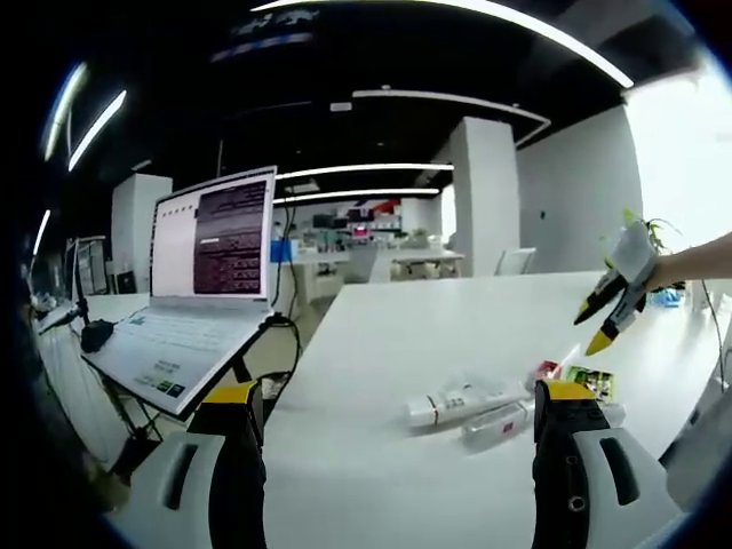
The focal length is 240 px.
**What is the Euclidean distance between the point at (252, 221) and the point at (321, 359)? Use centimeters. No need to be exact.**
30 cm

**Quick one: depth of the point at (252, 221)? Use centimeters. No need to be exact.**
34 cm

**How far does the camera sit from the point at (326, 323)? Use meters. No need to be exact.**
0.67 m

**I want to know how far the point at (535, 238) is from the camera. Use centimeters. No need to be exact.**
299 cm

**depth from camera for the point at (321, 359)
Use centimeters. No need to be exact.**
46 cm

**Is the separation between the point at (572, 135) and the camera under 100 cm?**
no

